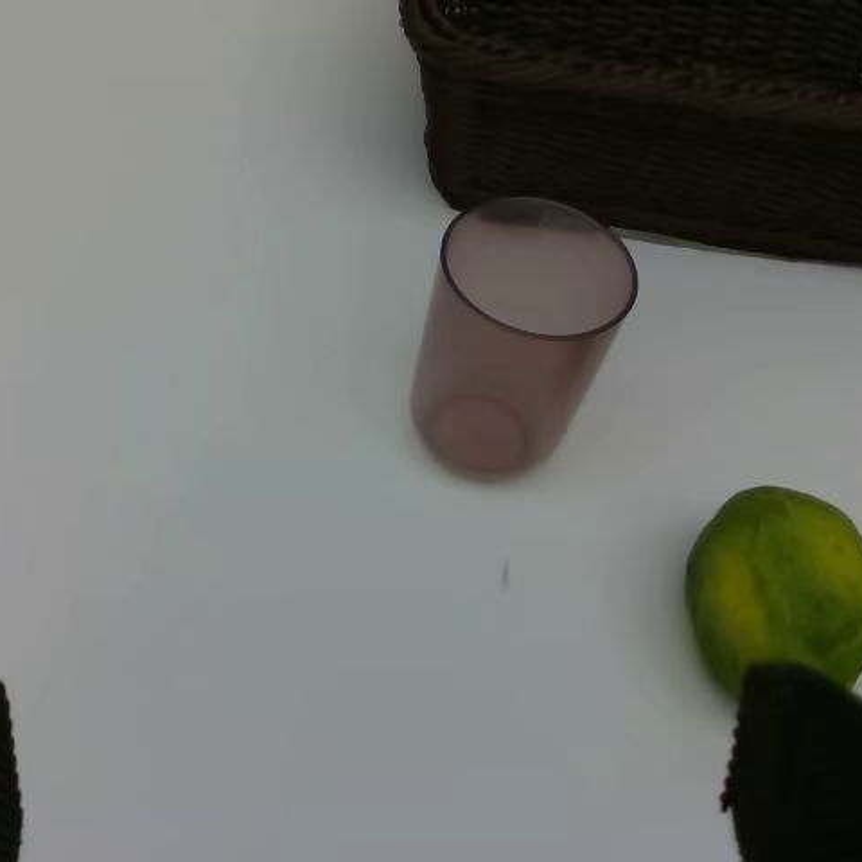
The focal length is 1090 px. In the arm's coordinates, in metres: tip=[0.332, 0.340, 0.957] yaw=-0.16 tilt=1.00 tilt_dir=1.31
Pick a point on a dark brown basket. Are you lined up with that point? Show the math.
Dark brown basket: at (738, 124)
Where the gripper would land, going straight down: below the image
Error right in the image ≈ 0.189 m
Error up in the image ≈ 0.319 m
Image right, in the arm's axes = (cos(yaw), sin(yaw)) = (cos(-0.16), sin(-0.16)) = (0.987, -0.159)
Image up, in the arm's axes = (-sin(yaw), cos(yaw)) = (0.159, 0.987)
Move = error right * image right + error up * image up = 0.189 * (0.987, -0.159) + 0.319 * (0.159, 0.987) = (0.237, 0.285) m
New position = tip + move = (0.332, 0.340) + (0.237, 0.285) = (0.569, 0.625) m
Distance to move = sqrt(0.237^2 + 0.285^2) = 0.371 m
Lined up (within 0.02 m)? 0.371 >= 0.02, so no
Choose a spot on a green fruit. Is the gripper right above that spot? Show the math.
Green fruit: at (782, 573)
Where the gripper would land, going straight down: below the image
Error right in the image ≈ 0.170 m
Error up in the image ≈ 0.120 m
Image right, in the arm's axes = (cos(yaw), sin(yaw)) = (cos(-0.16), sin(-0.16)) = (0.987, -0.159)
Image up, in the arm's axes = (-sin(yaw), cos(yaw)) = (0.159, 0.987)
Move = error right * image right + error up * image up = 0.170 * (0.987, -0.159) + 0.120 * (0.159, 0.987) = (0.187, 0.091) m
New position = tip + move = (0.332, 0.340) + (0.187, 0.091) = (0.519, 0.431) m
Distance to move = sqrt(0.187^2 + 0.091^2) = 0.208 m
Lined up (within 0.02 m)? 0.208 >= 0.02, so no
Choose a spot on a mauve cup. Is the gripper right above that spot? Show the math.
Mauve cup: at (536, 288)
Where the gripper would land, going straight down: below the image
Error right in the image ≈ 0.095 m
Error up in the image ≈ 0.227 m
Image right, in the arm's axes = (cos(yaw), sin(yaw)) = (cos(-0.16), sin(-0.16)) = (0.987, -0.159)
Image up, in the arm's axes = (-sin(yaw), cos(yaw)) = (0.159, 0.987)
Move = error right * image right + error up * image up = 0.095 * (0.987, -0.159) + 0.227 * (0.159, 0.987) = (0.130, 0.209) m
New position = tip + move = (0.332, 0.340) + (0.130, 0.209) = (0.462, 0.549) m
Distance to move = sqrt(0.130^2 + 0.209^2) = 0.246 m
Lined up (within 0.02 m)? 0.246 >= 0.02, so no
